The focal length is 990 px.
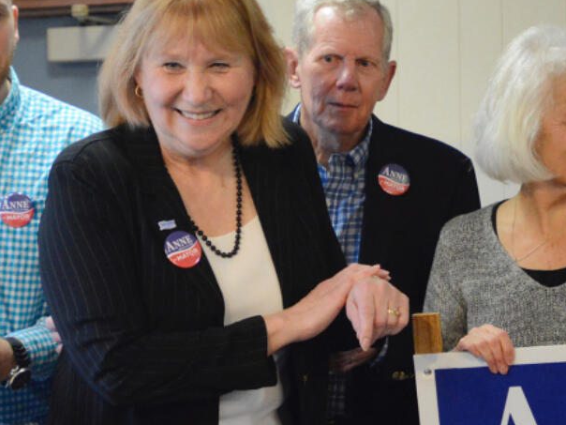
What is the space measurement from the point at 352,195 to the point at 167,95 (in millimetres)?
716

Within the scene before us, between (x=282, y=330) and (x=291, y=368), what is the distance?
0.49ft

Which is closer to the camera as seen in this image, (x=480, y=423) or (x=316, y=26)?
(x=480, y=423)

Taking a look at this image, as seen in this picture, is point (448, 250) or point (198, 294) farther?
point (448, 250)

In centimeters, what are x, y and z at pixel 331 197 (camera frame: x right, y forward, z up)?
(11, 219, 3)

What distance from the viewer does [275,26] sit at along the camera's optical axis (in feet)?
11.2

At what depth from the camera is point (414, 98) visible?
3420 millimetres

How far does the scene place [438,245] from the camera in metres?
1.86

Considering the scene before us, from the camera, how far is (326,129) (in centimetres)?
221

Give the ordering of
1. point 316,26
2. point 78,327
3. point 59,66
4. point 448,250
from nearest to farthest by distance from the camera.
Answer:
1. point 78,327
2. point 448,250
3. point 316,26
4. point 59,66

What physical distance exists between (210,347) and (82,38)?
2516mm

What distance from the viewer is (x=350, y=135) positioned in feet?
7.22

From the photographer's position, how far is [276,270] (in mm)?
1623

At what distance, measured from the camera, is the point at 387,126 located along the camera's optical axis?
224 centimetres

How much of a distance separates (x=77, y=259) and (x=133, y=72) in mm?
330

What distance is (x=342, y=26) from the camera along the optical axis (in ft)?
7.35

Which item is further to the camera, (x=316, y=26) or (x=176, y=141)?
(x=316, y=26)

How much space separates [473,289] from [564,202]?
9.0 inches

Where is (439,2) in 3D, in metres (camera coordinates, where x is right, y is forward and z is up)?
(0.53, 3.37, 0.72)

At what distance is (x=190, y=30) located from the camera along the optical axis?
5.09ft

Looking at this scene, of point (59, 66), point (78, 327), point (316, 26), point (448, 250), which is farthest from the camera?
point (59, 66)

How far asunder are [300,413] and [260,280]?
22 centimetres

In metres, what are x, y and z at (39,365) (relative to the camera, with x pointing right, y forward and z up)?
(-0.44, 1.79, -0.28)
